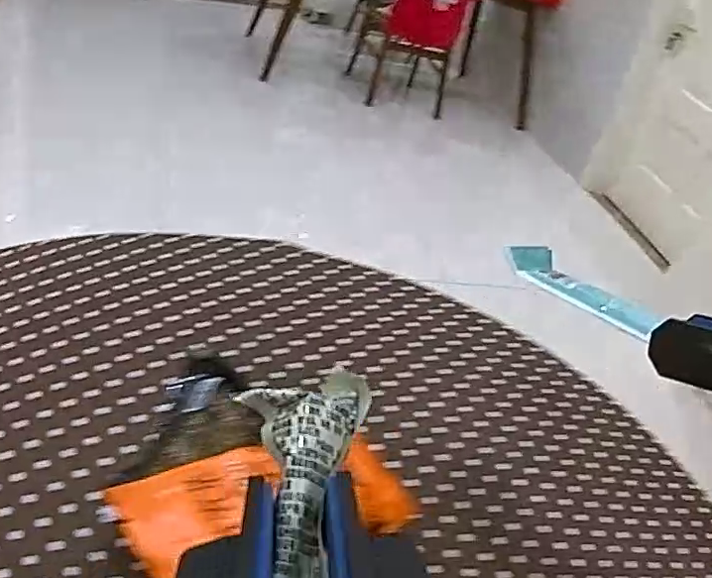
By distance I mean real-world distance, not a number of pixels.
Could you work out the distance between point 296,63 and point 522,48? Tell me briefly.
=> 1.24 m or so.
How far into the scene is point 541,50, counting from the camera? Tell me briefly.
=> Depth: 3.07 m.
Which of these is closer to the viewer: point 296,63 or point 415,143? Answer in a sentence.
=> Point 415,143 is nearer the lens.
